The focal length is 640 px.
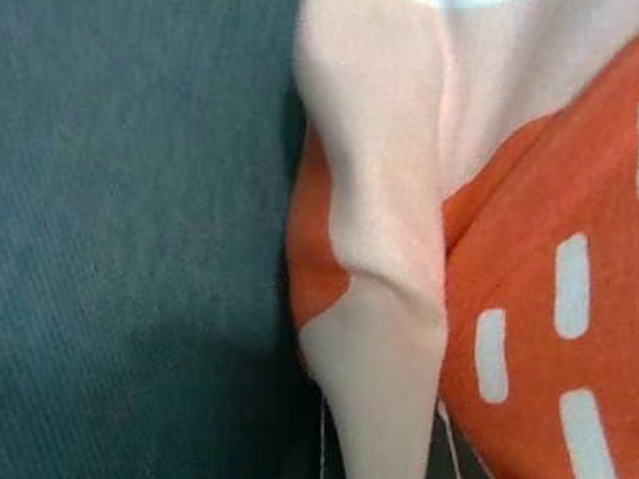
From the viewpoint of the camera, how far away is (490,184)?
100 mm

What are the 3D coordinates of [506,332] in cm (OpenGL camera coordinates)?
(2.7, -1.4, -9.2)

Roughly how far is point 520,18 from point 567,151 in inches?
0.91

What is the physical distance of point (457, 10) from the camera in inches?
4.04

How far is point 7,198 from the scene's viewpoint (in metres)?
0.089

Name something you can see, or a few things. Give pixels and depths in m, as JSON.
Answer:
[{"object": "pink cloth", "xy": [387, 316], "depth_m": 0.077}]

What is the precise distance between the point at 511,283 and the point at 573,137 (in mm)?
24

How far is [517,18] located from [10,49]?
0.077m

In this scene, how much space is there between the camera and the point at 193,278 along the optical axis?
0.103m

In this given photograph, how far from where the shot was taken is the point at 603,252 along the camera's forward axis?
0.093 meters

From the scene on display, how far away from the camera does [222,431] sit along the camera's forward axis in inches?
3.96

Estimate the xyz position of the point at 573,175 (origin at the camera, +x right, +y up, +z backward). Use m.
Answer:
(0.038, 0.010, -0.097)

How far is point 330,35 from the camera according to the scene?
90mm

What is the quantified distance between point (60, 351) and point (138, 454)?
0.019 meters

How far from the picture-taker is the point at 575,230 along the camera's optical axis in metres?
0.095
